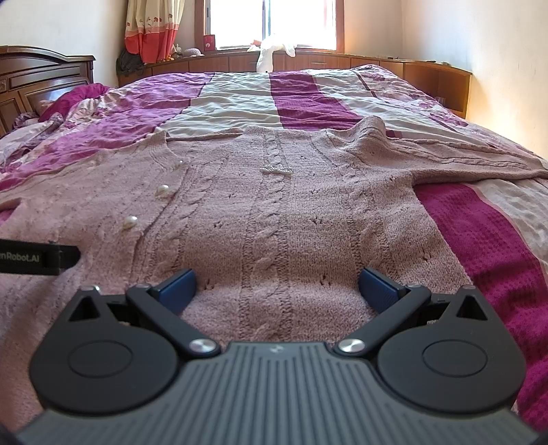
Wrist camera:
Quick one: depth of the point at <328, 190>? [cm] Leave out the unit. 21.9
Measure how far the point at <214, 28> and the point at <197, 30> are from each other. [cm] Leave out the unit. 20.1
Determine the distance from the point at <131, 309> to the point at <408, 159>. [cm] Leave out the unit. 32.0
How much distance separates the camera from the point at <214, 28>? [cm] Leave out the unit. 224.5
Which one's further back, the point at <197, 30> or the point at <131, 309>? point at <197, 30>
Which one is less deep in the scene, the point at <408, 159> or the point at <295, 199>? point at <295, 199>
what depth is the point at <378, 266> at
[cm] Leave out the unit. 14.2
